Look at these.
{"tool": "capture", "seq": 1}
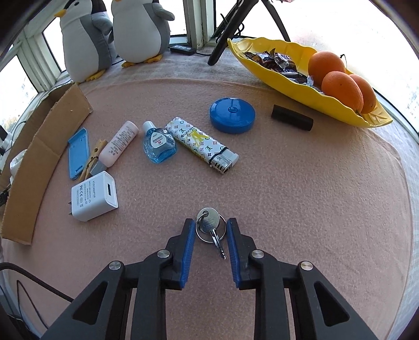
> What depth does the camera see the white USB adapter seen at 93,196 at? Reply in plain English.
Somewhere near 11.7cm.
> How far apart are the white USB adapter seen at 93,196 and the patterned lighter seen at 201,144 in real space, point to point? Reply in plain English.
roughly 11.0cm
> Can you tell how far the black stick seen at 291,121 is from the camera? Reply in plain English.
Around 16.2cm.
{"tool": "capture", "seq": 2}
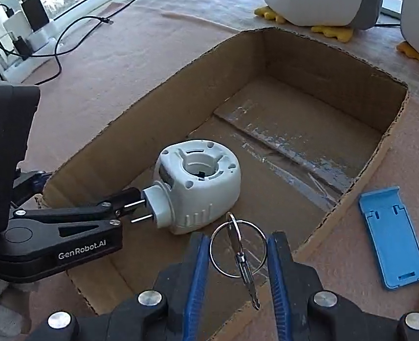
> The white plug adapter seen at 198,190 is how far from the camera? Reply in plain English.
18.9cm or so.
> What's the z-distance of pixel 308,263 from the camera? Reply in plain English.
Somewhere near 19.9cm.
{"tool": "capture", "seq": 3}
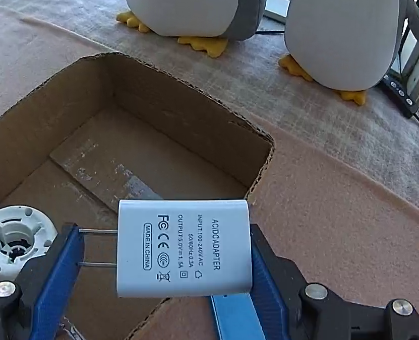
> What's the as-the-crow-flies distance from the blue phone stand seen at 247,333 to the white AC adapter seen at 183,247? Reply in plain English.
Somewhere around 11.9cm.
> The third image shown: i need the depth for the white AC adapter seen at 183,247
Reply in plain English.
That's 10.2cm.
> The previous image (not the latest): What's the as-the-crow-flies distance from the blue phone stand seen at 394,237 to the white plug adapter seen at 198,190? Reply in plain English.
Somewhere around 14.6cm.
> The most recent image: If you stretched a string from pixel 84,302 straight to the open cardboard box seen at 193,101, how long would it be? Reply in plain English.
Close to 15.8cm.
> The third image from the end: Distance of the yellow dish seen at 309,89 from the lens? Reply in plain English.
Maybe 12.3cm.
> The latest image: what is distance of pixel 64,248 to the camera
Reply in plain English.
9.3cm, roughly.
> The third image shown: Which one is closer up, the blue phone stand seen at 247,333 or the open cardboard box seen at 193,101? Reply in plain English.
The closer one is the blue phone stand.
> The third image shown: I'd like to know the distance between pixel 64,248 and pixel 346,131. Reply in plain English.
Straight line: 27.4cm.
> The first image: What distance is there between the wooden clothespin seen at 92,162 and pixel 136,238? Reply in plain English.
roughly 10.0cm
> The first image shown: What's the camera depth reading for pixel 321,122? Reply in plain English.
Maybe 17.1cm.
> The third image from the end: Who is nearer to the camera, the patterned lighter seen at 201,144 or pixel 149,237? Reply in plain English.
That's pixel 149,237.
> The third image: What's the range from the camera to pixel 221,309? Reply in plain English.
It's about 19.1cm away.
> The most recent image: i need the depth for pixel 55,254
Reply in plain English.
About 8.8cm from the camera.
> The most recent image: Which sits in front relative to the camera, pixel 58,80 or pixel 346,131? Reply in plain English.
That would be pixel 58,80.
